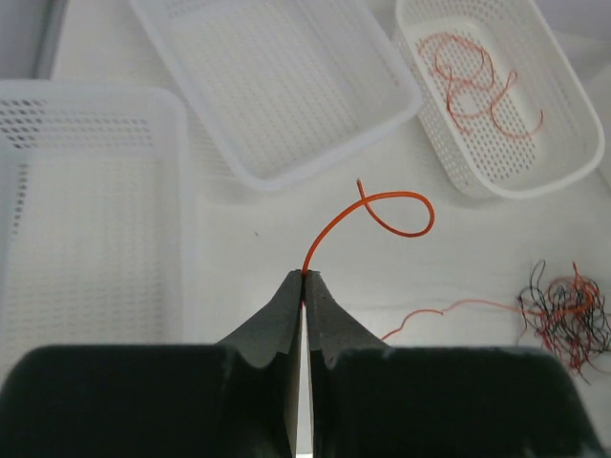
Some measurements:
Query: how far is it the surface at (486, 170) to the surface at (403, 406)
Answer in mm.
Result: 641 millimetres
Query: What's the z-distance of the surface at (250, 38) from the camera? Answer in mm.
Result: 572 millimetres
Query: How far does the surface at (446, 55) lie from the point of view of this shot? Answer in mm.
Result: 618 millimetres
Query: How far away does the surface at (534, 236) sit from the point where this was shot? Answer in mm.
Result: 578 millimetres
Query: Guess how far the surface at (234, 238) is from the lens. Answer in mm.
Result: 504 millimetres
Query: How far does the surface at (98, 50) sit from the surface at (234, 238)? Answer in mm.
Result: 338 millimetres
Query: How far away does the surface at (486, 170) sit from the point where this was shot? Answer in mm.
Result: 585 millimetres
